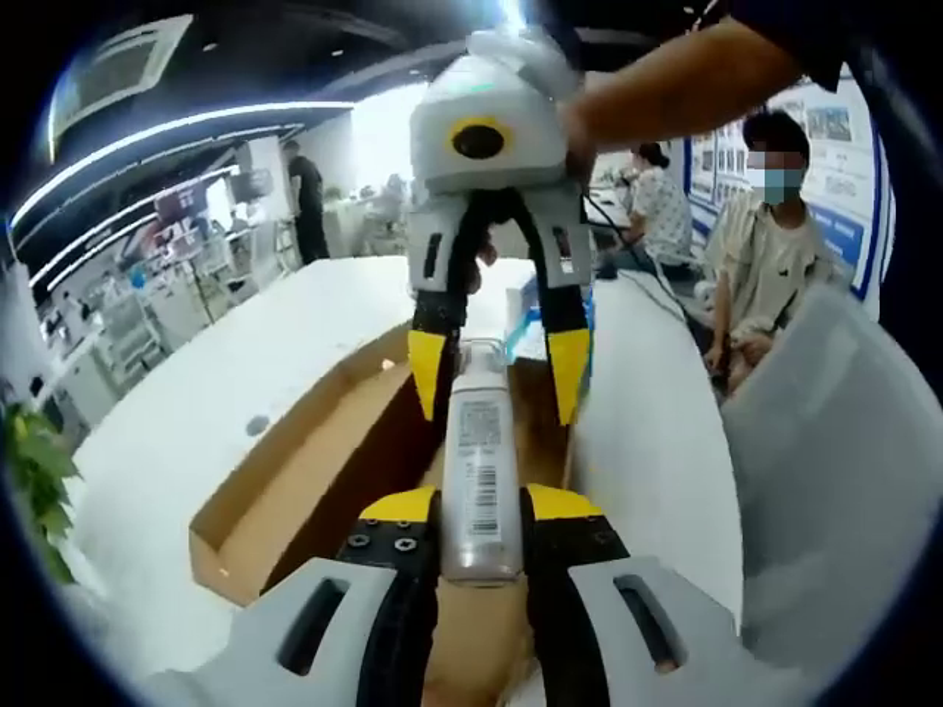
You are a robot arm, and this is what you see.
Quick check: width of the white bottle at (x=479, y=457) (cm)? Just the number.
2.6

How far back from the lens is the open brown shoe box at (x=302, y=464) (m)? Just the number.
0.254

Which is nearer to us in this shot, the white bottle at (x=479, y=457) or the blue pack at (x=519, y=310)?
white bottle

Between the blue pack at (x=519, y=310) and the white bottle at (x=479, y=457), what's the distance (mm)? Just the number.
425

